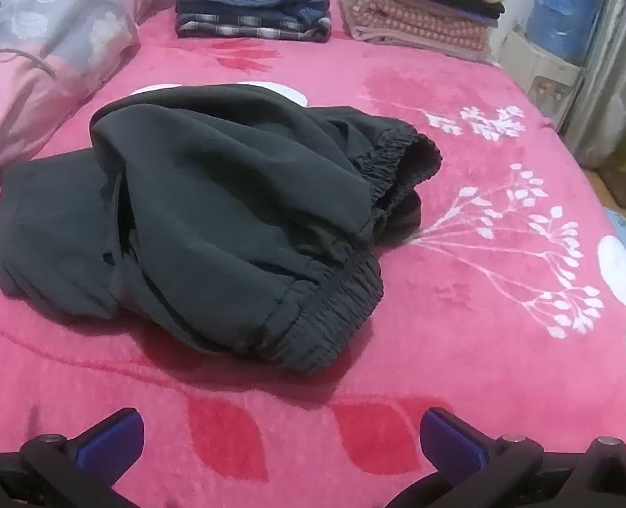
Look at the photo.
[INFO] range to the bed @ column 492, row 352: 28.2 centimeters.
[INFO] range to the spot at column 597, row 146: 142.7 centimeters.
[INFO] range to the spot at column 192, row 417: 23.2 centimeters.
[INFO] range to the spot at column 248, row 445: 22.6 centimeters.
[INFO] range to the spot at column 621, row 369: 28.0 centimeters.
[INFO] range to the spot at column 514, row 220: 37.6 centimeters.
